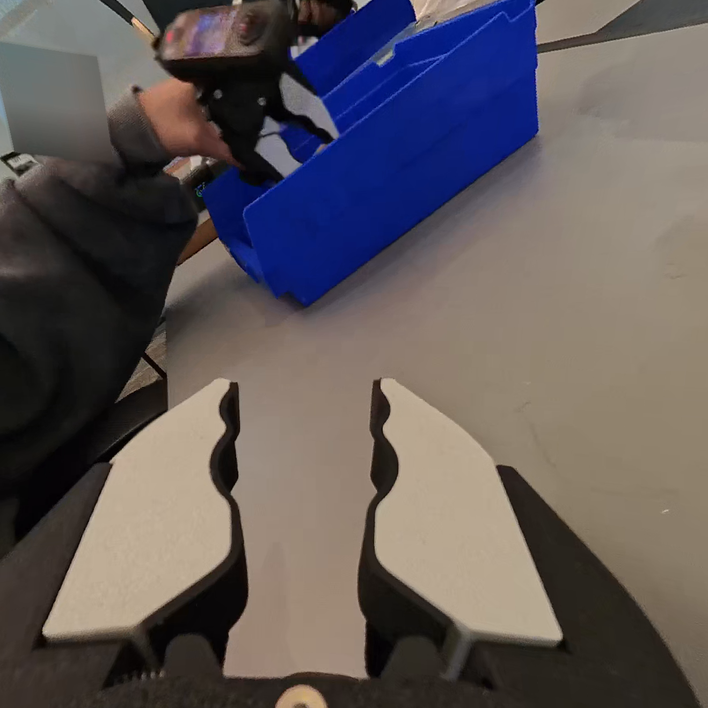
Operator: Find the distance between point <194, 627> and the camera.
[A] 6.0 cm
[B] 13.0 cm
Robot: [A]
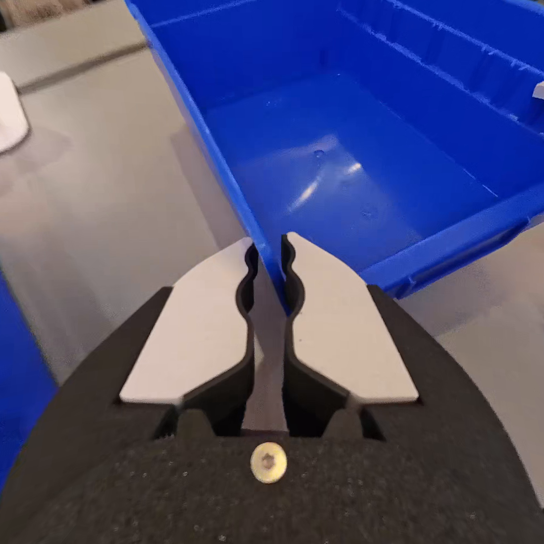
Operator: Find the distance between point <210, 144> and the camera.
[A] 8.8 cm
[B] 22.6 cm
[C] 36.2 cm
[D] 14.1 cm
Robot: [D]
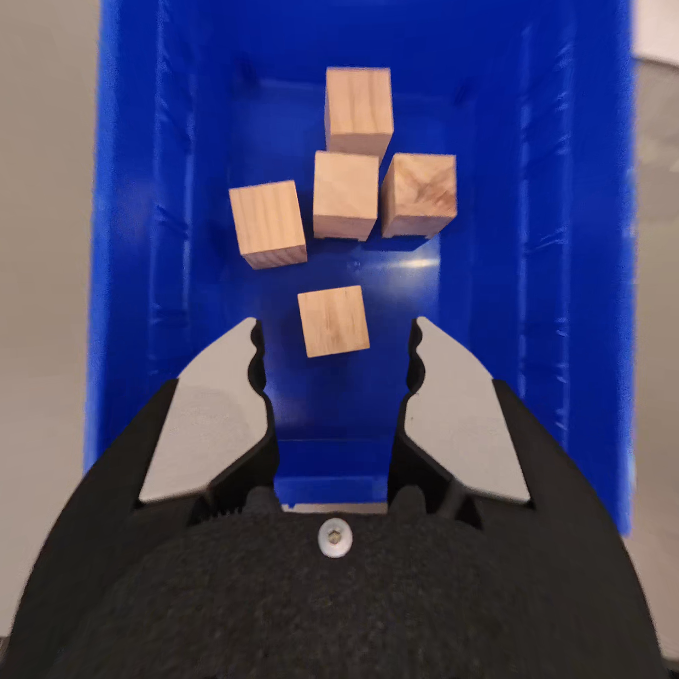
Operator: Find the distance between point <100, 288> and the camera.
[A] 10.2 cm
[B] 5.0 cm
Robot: [A]
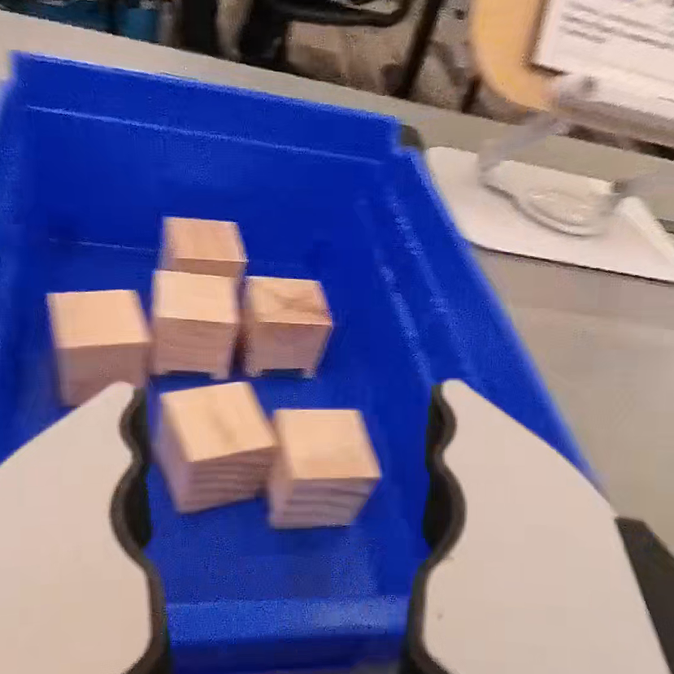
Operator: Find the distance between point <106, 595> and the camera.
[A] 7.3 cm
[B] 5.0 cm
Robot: [A]
